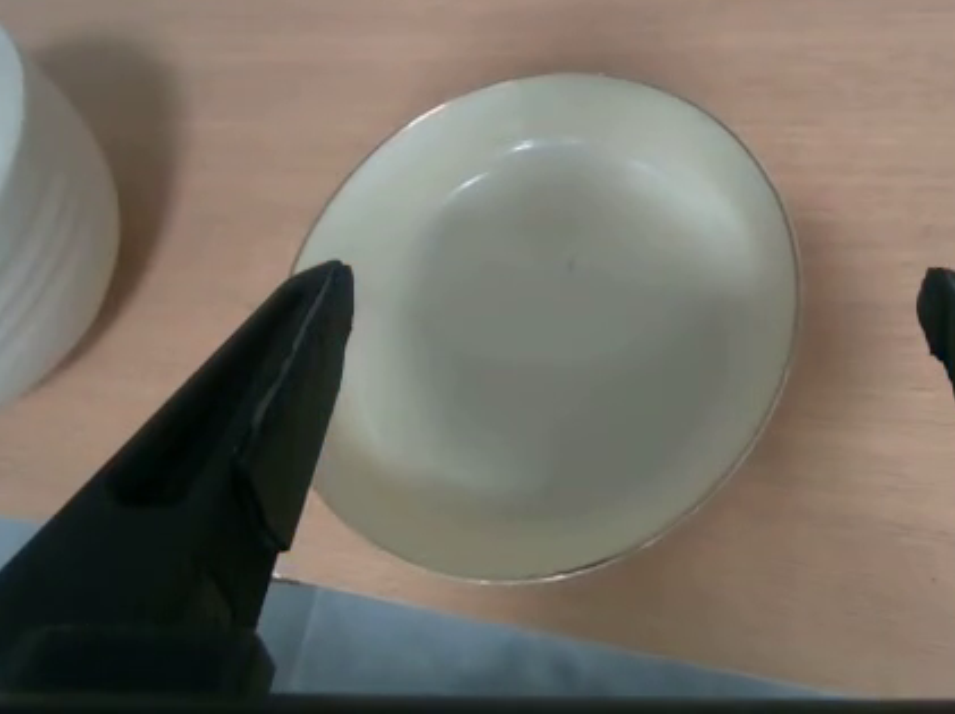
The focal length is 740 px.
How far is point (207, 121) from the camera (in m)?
0.254
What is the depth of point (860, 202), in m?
0.190
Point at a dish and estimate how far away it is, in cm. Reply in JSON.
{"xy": [554, 329], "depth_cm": 19.2}
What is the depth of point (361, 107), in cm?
24.2
